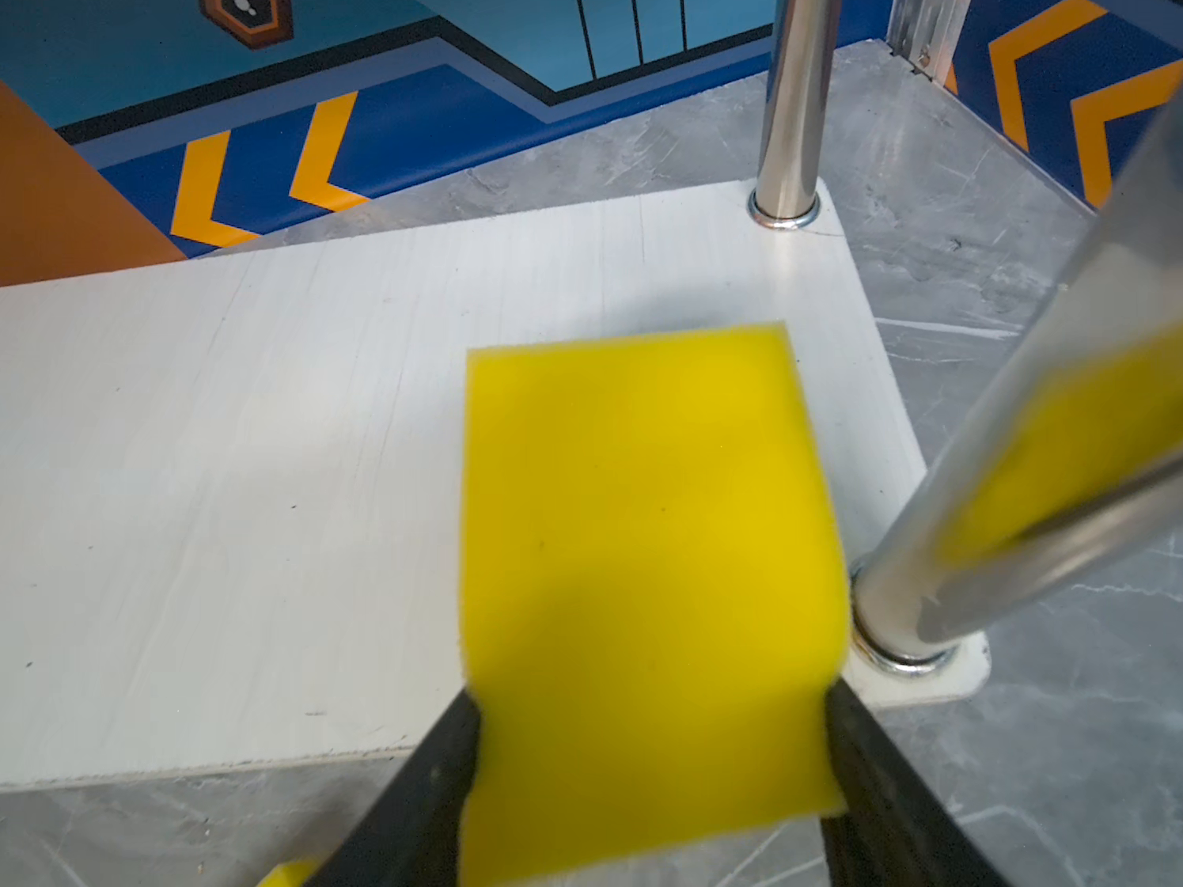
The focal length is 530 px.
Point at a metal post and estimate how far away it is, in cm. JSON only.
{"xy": [785, 199], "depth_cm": 21.7}
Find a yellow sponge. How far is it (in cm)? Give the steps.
Location: (658, 604)
Edges: (462, 604), (847, 605)
Size in pixels = √((847 - 462)² + (605 - 604)²) = 385 px
True size ≈ 6.6 cm
Depth = focal length × true size / size in pixels = 530 × 6.6 / 385 = 9.1 cm
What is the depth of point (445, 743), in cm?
7.6
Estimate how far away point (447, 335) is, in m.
0.21
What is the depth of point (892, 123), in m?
0.36
